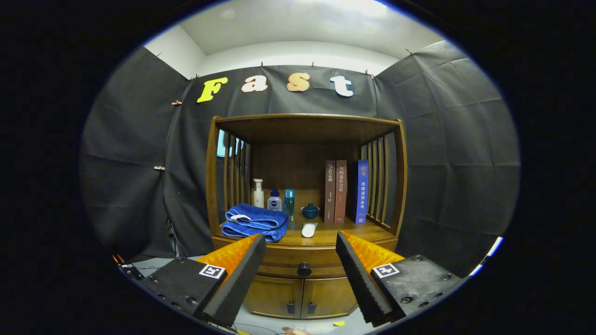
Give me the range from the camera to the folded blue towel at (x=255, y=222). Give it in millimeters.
400
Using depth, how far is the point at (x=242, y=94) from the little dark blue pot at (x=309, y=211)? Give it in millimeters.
1143
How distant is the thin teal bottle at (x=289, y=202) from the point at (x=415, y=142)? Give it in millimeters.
913
